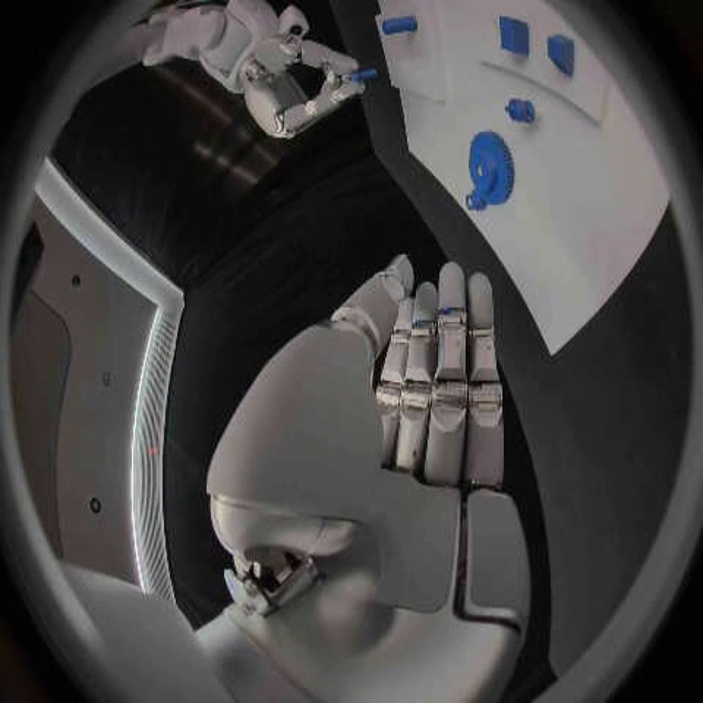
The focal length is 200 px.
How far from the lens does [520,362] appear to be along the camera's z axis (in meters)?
0.230

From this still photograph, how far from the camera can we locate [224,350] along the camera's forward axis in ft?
3.155

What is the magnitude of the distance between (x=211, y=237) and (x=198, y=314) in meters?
0.482

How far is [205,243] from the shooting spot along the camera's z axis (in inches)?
48.43

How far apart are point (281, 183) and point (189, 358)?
45.42 inches

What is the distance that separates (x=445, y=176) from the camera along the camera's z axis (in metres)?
0.241

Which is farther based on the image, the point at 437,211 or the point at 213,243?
the point at 213,243

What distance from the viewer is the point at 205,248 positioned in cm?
125.7

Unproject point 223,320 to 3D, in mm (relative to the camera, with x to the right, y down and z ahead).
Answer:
(-791, -154, 1045)

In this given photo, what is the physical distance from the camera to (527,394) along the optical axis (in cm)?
22.8

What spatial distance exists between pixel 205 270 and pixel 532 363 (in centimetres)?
203.4

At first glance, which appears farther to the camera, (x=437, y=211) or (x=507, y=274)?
(x=437, y=211)

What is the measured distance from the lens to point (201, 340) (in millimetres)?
1123

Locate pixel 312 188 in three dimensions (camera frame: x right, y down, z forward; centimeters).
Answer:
(-24.7, -77.4, 101.2)

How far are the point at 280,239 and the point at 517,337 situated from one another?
1.105 meters

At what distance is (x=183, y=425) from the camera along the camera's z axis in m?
1.001

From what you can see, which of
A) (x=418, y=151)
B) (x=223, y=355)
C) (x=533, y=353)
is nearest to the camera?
(x=533, y=353)
